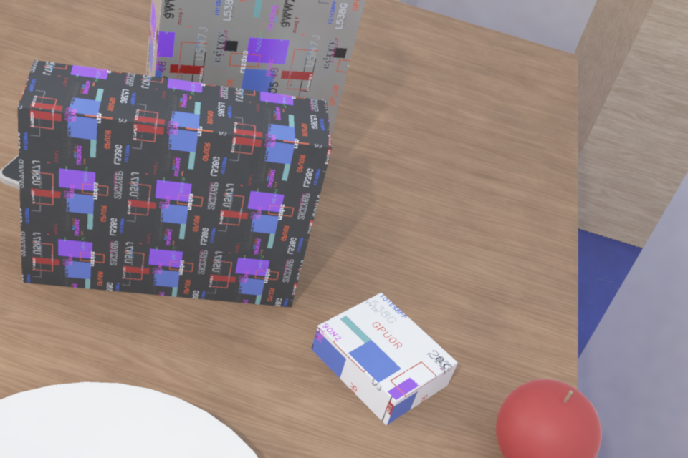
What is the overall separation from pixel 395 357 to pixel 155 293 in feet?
0.634

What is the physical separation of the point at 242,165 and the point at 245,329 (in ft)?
0.461

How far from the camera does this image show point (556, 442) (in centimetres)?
58.9

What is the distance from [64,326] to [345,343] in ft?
0.675

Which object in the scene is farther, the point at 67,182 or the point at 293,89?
the point at 293,89

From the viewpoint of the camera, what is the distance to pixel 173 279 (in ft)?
2.224

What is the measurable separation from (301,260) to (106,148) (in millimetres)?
170

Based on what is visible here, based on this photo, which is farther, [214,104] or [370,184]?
[370,184]

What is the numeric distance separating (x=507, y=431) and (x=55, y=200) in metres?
0.352

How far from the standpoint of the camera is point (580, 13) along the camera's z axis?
2675 mm

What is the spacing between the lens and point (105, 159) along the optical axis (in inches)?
23.59

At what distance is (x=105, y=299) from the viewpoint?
0.674 m

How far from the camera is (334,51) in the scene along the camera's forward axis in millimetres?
723

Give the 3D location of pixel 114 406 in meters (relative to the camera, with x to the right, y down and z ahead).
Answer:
(-0.151, 0.117, 0.582)

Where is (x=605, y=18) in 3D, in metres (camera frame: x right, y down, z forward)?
(0.639, -0.515, 2.157)

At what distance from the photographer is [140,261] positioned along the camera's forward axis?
0.663 meters

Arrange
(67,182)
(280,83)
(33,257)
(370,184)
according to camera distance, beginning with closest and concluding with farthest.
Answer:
1. (67,182)
2. (33,257)
3. (280,83)
4. (370,184)

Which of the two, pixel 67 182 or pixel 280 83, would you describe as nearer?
pixel 67 182

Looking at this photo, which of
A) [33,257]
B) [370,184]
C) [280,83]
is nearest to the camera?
[33,257]

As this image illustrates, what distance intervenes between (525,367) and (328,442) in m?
0.189

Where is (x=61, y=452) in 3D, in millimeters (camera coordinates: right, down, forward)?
(-179, 142, 560)

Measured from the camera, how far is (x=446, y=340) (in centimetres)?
71.9

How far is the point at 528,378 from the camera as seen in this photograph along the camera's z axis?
0.706 metres
